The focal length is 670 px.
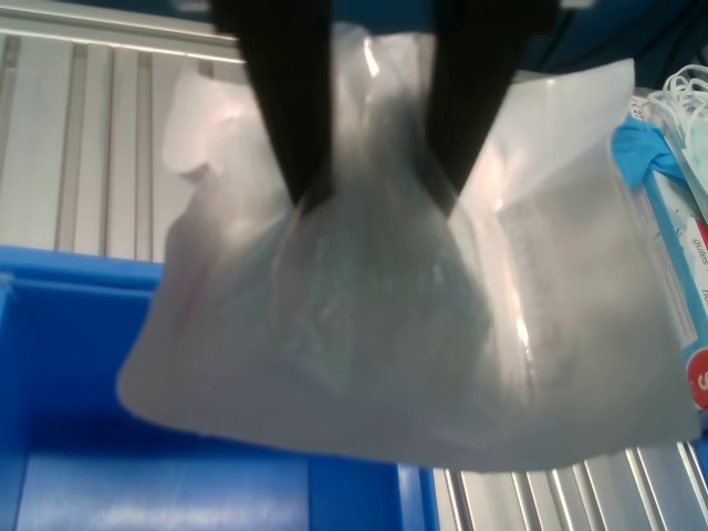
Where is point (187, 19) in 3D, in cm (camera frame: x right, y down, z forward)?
(-11.9, -17.0, 48.4)

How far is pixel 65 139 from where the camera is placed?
400mm

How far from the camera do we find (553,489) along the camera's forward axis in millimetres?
376

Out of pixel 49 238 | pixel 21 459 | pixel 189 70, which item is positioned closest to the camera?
pixel 21 459

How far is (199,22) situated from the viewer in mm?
486

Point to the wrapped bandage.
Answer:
(409,321)

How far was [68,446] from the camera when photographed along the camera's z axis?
0.308 m

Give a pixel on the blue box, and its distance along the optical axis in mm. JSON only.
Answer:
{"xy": [166, 444], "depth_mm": 322}

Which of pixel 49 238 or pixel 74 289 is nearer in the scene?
pixel 74 289

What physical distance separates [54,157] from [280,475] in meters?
0.221

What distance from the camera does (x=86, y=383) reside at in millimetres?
281

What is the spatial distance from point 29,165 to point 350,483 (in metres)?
0.254

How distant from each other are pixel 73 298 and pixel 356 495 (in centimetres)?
13.4

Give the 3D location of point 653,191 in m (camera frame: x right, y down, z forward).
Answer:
(0.196, -0.044, 0.447)

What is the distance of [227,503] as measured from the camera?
31.6 cm

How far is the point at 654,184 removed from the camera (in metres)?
0.447

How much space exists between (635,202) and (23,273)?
385 millimetres

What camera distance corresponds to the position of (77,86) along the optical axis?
424 millimetres

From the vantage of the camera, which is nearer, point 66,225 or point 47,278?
point 47,278
